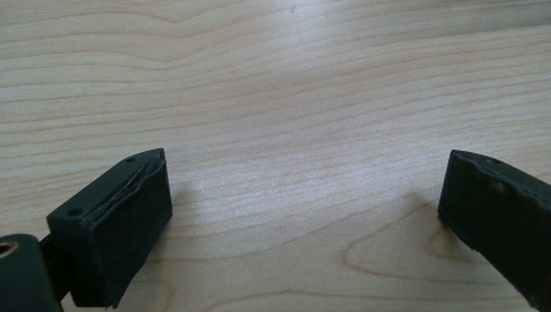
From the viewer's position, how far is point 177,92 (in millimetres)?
123

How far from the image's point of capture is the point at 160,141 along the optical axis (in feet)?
0.376

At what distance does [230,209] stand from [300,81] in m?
0.064

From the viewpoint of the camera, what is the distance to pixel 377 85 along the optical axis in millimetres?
125

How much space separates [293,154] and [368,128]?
3.4cm

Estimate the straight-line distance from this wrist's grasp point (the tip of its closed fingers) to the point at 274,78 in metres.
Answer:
0.045

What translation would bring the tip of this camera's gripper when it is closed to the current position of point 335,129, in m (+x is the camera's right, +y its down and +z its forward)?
(0.015, -0.017, 0.004)

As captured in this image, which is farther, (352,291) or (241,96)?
(241,96)

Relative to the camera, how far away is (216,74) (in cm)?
12.7

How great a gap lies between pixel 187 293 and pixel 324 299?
0.045m

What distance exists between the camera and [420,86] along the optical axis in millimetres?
124

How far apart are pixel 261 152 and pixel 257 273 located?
0.146 ft

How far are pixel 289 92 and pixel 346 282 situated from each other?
0.078m

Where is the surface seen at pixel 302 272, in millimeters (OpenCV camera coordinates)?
(9, 39, 94)

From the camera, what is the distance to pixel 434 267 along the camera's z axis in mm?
95

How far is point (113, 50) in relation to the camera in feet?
0.438

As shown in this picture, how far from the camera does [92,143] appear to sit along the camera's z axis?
11.3cm

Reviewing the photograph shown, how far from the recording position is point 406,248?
97 millimetres

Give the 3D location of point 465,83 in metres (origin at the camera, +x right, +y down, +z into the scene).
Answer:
(0.086, -0.032, 0.125)

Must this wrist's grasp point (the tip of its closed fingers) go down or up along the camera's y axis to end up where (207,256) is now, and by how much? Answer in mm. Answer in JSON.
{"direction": "down", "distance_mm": 28}

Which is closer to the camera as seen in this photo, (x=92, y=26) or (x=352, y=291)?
(x=352, y=291)

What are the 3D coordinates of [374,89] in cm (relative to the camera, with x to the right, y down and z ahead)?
(4.5, -2.9, 12.4)

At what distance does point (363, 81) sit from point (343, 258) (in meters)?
0.076

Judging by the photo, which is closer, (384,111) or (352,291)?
(352,291)

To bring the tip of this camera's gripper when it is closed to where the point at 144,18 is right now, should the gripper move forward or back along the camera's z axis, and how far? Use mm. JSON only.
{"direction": "forward", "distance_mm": 30}
